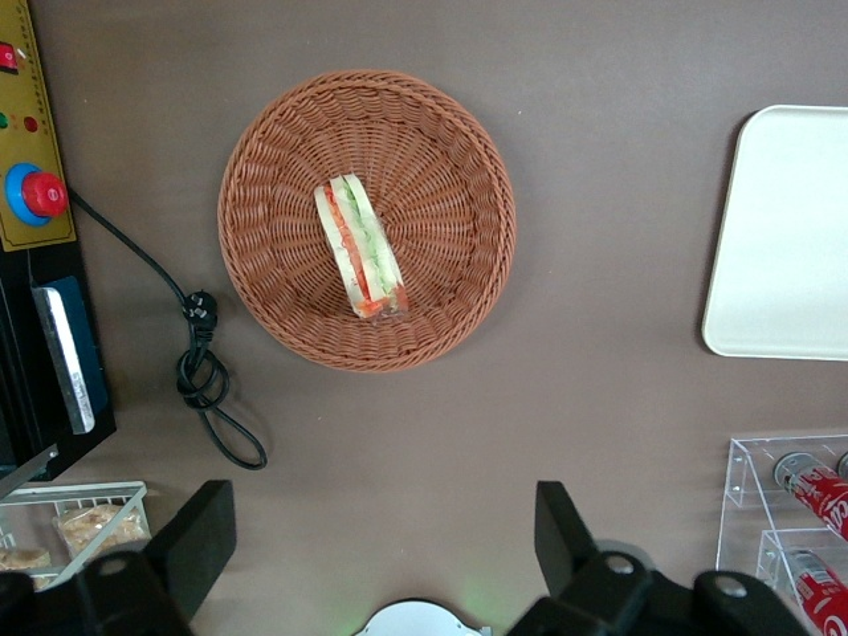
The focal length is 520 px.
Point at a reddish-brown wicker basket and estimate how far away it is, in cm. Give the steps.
Pixel: (451, 199)
Edges: (366, 70), (366, 371)
Size in pixels = 371 - 70 = 301 px
Real size ≈ 29.1 cm
Depth = focal length * real size / size in pixels = 520 * 29.1 / 301 = 50.3 cm
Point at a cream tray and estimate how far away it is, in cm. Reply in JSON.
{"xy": [782, 232], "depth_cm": 54.8}
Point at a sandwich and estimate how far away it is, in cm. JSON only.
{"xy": [361, 247], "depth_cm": 47.1}
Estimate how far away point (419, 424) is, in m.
0.620
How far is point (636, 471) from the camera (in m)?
0.633
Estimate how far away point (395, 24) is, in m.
0.502
